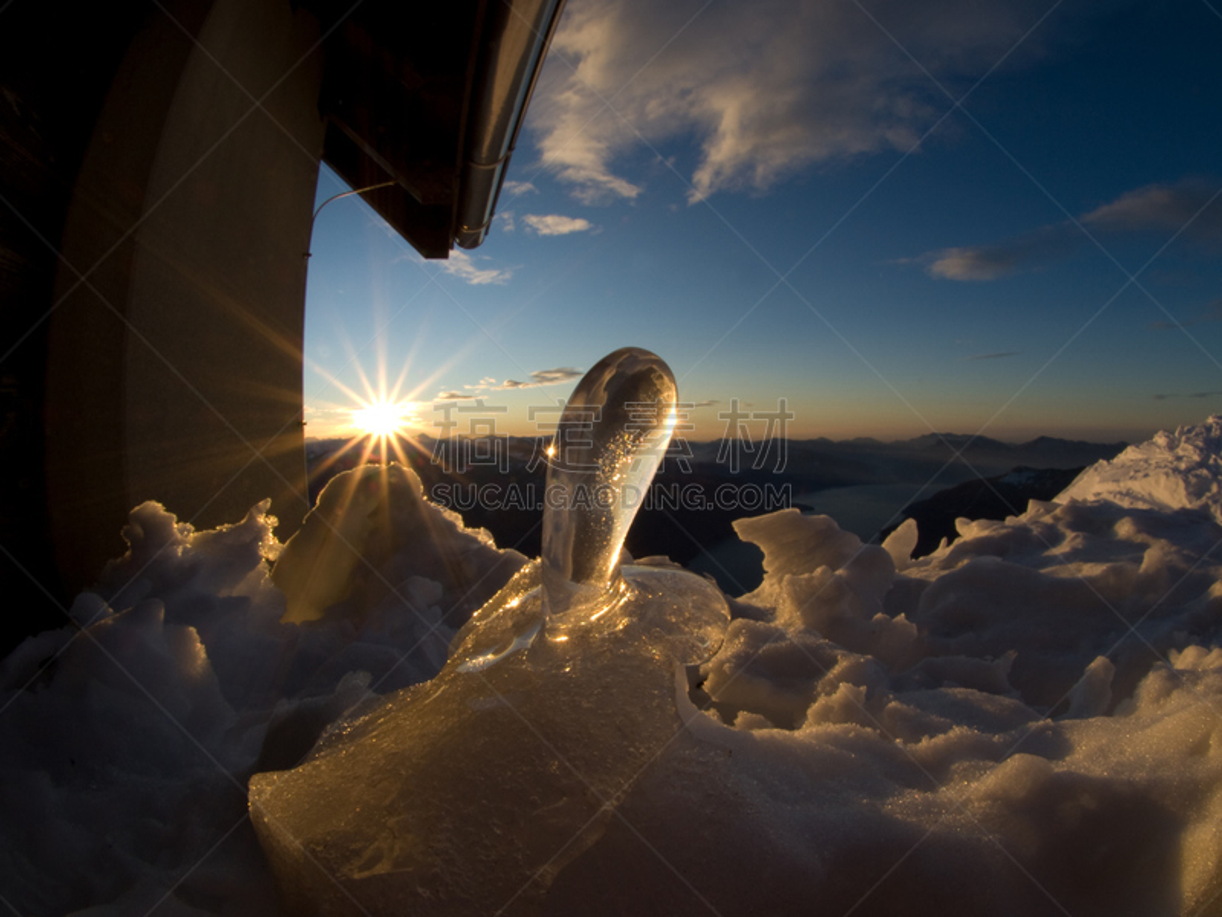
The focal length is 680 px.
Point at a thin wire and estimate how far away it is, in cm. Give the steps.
Pixel: (338, 197)
Endpoints: (301, 255), (394, 181)
Size in pixels = √((394 - 301)² + (255 - 181)²) = 119 px
Physical size ≈ 40.0 cm
Depth = focal length × physical size / size in pixels = 680 × 40.0 / 119 = 228.6 cm
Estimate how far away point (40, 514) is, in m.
1.120
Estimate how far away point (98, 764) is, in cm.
79.6
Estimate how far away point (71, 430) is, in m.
1.168
